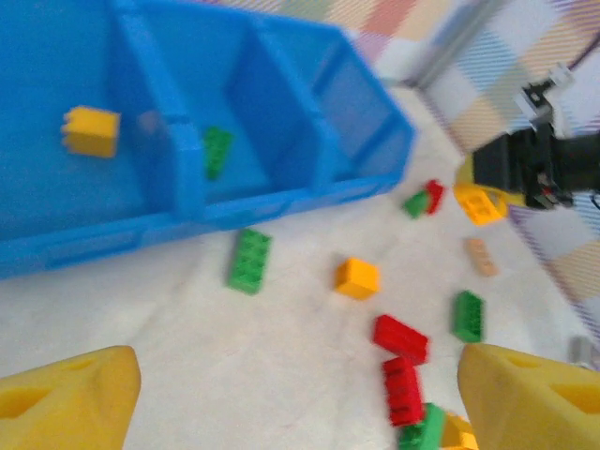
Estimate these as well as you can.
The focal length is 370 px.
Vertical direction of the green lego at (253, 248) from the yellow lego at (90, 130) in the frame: down
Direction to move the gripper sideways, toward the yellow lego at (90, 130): left.
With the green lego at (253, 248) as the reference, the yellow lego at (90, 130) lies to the left in the picture.
